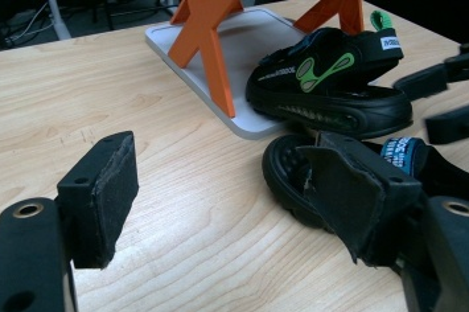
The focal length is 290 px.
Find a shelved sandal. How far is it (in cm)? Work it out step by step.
Location: (309, 89)
Opposite edges: (259, 111), (390, 70)
Size in the image = sqrt((390 - 259)**2 + (111 - 70)**2) = 137 px
Actual size ~ 12.5 cm
Distance from the camera = focal length * actual size / size in the image = 290 * 12.5 / 137 = 26.5 cm
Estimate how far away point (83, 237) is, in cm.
7.6
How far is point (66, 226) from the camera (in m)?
0.072
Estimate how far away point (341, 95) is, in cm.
23.6
